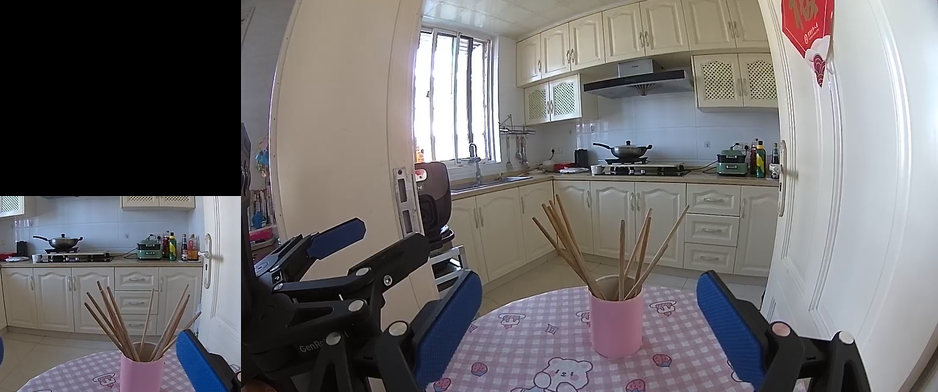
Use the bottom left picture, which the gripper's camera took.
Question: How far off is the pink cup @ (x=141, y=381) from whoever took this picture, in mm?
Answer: I'd estimate 373 millimetres.

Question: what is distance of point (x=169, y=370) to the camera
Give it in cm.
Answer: Roughly 50.5 centimetres.

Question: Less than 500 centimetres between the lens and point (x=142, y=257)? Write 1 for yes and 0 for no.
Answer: 1

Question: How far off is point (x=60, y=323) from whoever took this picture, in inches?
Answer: I'd say 85.0 inches.

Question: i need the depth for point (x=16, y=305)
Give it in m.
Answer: It's 2.147 metres away.

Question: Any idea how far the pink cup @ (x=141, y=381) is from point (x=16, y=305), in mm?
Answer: It comes to 2104 millimetres.

